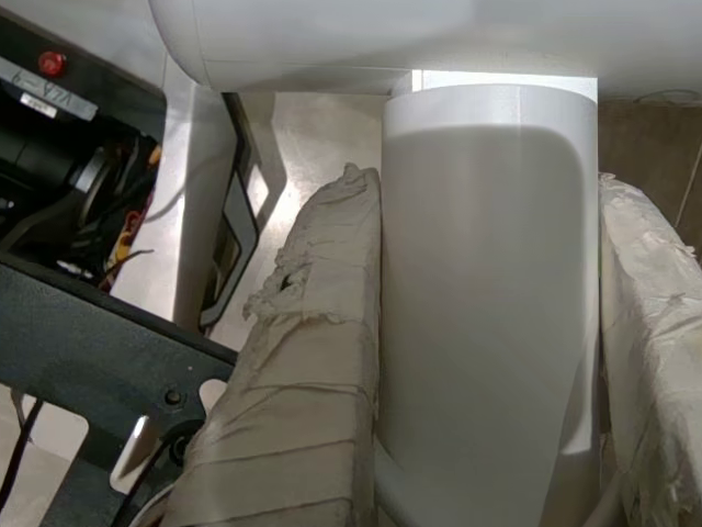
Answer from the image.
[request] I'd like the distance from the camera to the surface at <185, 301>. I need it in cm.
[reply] 90.9 cm
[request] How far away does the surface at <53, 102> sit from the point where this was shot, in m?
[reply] 0.863 m
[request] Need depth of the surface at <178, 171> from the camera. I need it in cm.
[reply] 87.1 cm
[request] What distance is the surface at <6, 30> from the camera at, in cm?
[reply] 83.7 cm
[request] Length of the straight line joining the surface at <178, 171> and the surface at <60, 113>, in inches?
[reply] 5.9 in
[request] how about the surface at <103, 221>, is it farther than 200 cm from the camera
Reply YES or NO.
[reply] NO
